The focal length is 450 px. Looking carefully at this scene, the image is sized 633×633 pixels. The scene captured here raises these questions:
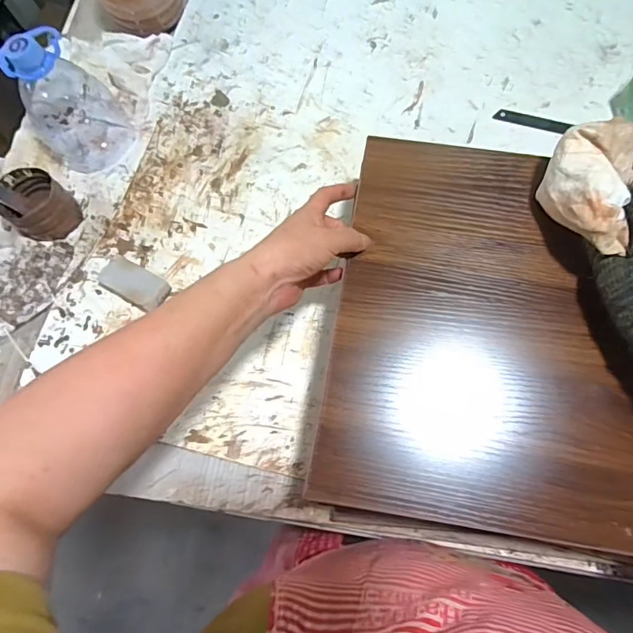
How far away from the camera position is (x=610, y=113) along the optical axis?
520mm

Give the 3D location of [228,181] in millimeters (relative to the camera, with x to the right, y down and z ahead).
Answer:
(-102, -161, 542)

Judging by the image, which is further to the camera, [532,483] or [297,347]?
[297,347]

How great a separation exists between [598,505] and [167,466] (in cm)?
38.6

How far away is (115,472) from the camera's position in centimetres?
26.7

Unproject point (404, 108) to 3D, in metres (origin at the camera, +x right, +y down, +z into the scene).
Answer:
(0.113, -0.260, 0.550)

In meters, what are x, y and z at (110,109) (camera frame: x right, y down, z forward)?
(-0.253, -0.259, 0.581)

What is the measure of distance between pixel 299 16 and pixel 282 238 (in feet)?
1.44

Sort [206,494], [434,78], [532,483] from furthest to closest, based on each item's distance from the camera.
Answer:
[434,78] > [206,494] > [532,483]

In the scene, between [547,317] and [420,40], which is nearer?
[547,317]

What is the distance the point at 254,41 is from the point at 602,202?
492 mm

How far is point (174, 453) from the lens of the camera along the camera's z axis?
1.510 feet

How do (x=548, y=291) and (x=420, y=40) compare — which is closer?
(x=548, y=291)

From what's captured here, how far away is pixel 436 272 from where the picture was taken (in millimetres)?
384

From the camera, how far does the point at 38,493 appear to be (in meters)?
0.23

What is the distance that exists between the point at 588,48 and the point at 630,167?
33.3cm

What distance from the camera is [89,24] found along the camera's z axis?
658 mm

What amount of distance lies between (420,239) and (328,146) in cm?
21.8

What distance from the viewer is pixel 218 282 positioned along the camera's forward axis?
1.027ft

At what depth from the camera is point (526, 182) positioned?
1.302 feet

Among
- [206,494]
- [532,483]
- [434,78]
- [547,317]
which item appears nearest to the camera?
[532,483]

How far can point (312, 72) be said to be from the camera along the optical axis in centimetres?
57.8

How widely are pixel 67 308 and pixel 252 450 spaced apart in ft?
0.85
